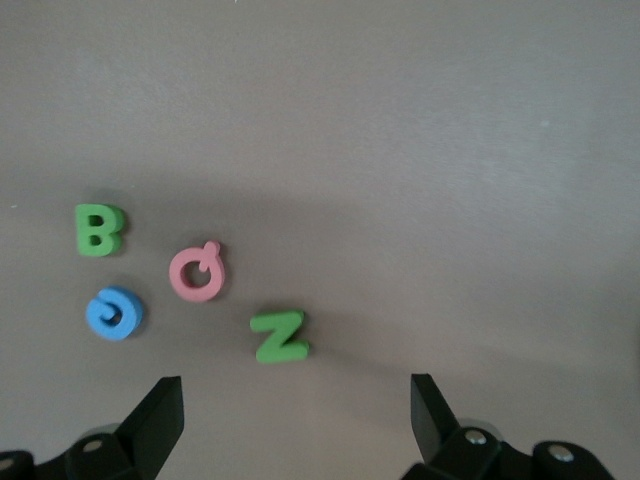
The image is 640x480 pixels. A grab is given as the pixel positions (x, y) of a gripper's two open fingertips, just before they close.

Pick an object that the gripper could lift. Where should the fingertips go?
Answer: [[175, 233], [226, 308]]

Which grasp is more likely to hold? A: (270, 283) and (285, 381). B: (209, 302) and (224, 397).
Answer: A

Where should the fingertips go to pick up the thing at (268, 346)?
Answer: [[275, 284], [281, 379]]

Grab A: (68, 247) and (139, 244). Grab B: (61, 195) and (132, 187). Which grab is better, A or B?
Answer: A

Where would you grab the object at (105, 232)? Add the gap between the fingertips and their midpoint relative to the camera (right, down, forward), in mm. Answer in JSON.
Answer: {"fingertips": [[67, 229], [140, 229]], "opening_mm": 47, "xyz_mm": [-133, -8, 234]}

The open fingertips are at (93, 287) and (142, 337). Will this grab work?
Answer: Yes

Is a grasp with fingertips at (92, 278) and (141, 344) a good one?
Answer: Yes

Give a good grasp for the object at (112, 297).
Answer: [[93, 275], [141, 347]]

